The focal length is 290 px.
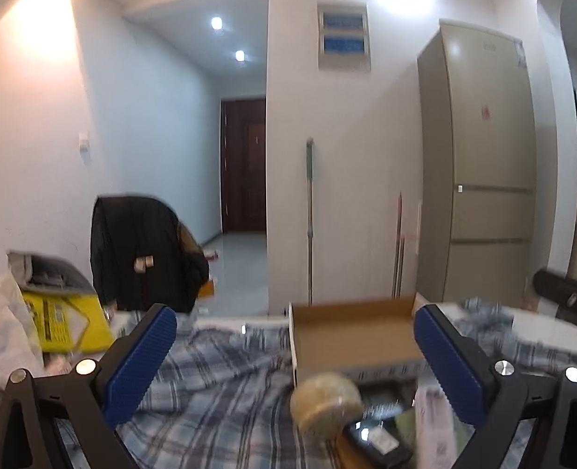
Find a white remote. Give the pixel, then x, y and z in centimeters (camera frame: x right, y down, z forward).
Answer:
(432, 436), at (13.2, 19.1, 19.4)

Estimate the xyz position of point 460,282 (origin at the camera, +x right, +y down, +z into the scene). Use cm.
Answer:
(82.7, 23.9, 119.5)

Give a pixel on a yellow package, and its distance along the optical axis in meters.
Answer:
(63,319), 0.386 meters

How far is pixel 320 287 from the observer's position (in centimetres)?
177.9

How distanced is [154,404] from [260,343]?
20.7 centimetres

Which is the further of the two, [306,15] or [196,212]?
[196,212]

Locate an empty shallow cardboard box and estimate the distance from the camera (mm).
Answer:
[354,341], 433 mm

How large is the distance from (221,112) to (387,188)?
354.4cm

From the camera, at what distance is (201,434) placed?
0.247m

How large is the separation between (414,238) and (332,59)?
1221 mm

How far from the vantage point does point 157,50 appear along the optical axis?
2.236 meters

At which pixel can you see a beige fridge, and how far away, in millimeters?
(477,169), 1076 millimeters

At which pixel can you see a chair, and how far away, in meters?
(140,253), 1.322 meters

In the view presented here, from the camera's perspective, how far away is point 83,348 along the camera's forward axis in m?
0.349

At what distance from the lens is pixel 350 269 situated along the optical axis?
1.736 metres

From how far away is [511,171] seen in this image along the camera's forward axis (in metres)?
1.042

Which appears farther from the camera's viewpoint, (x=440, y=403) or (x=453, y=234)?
(x=453, y=234)

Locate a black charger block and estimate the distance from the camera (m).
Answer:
[378,445], 0.201 m

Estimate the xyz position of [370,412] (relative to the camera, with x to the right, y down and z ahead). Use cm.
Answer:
(9.7, 21.6, 28.7)

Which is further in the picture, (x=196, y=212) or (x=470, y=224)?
(x=196, y=212)

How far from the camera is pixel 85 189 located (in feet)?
5.300

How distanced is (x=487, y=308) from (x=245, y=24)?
2898 mm

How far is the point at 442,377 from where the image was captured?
8.0cm
